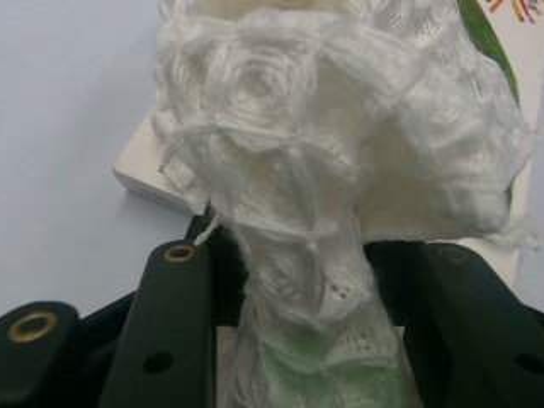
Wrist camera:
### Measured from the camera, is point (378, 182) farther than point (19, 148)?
no

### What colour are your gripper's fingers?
They are black, with brass-coloured rings around some of the holes.

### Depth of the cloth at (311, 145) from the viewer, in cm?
6.3 cm

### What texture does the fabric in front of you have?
A knitted, lacy texture with raised rounded shapes

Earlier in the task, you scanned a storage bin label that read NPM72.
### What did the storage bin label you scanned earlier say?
NPM72

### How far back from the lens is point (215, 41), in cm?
6.8 cm

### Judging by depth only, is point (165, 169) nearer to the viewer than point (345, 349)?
no

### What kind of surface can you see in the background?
It is a plain, smooth, pale bluish-grey surface.

